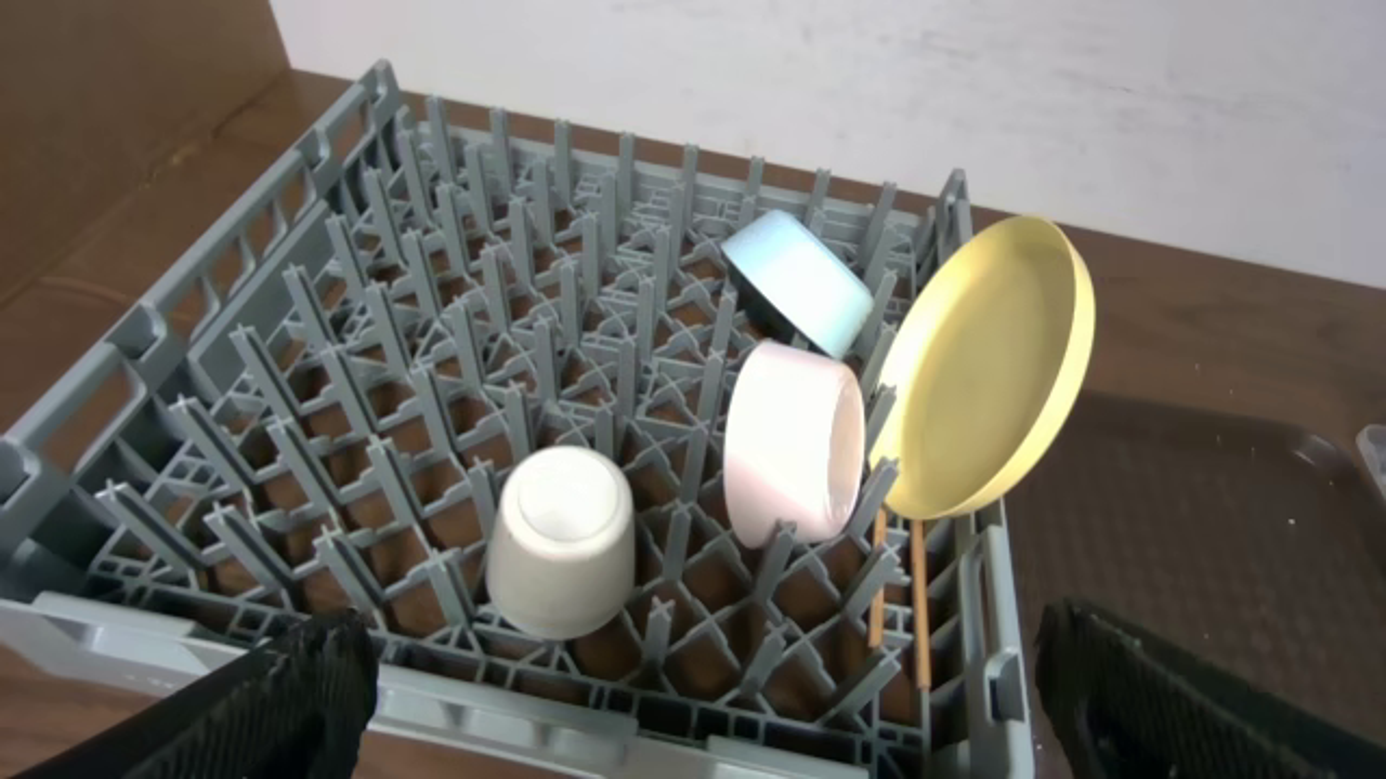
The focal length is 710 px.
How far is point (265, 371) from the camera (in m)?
0.42
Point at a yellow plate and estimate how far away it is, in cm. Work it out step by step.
Location: (984, 368)
Edge pixels: (910, 519), (1056, 226)
Apparent size = √((1056 − 910)² + (519 − 226)²) = 327 px
Physical size ≈ 17.7 cm
Depth = focal length × physical size / apparent size = 710 × 17.7 / 327 = 38.4 cm
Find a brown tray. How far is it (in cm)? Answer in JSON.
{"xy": [1200, 518], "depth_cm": 48.8}
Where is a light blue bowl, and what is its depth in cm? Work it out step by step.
Location: (776, 252)
Edge pixels: (748, 225), (857, 334)
Apparent size = √((857 − 748)² + (334 − 225)²) = 154 px
Physical size ≈ 10.2 cm
Depth = focal length × physical size / apparent size = 710 × 10.2 / 154 = 47.0 cm
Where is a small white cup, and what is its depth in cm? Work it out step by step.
Location: (559, 552)
Edge pixels: (490, 543), (633, 543)
Apparent size = 633 − 490 = 143 px
Physical size ≈ 6.4 cm
Depth = focal length × physical size / apparent size = 710 × 6.4 / 143 = 31.8 cm
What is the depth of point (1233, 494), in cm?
50.4
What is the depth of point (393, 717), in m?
0.32
